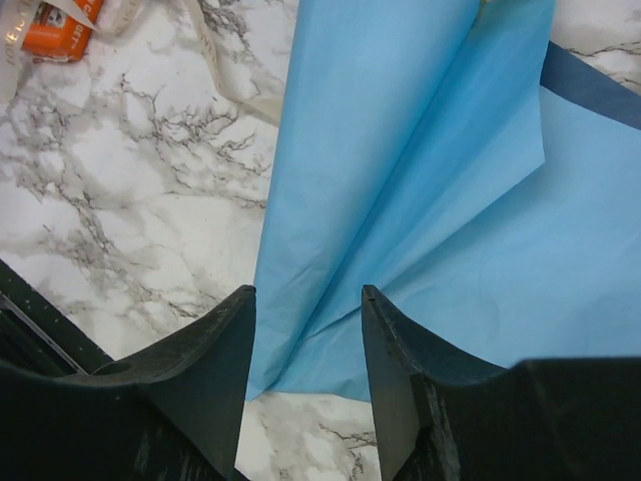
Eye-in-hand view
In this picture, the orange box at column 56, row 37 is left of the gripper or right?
That's left.
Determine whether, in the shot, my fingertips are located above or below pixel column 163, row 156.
The fingertips appear below pixel column 163, row 156 in the shot.
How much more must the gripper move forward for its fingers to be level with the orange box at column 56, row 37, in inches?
12.8 inches ahead.
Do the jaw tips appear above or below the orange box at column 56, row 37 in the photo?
In the photo, the jaw tips are below the orange box at column 56, row 37.
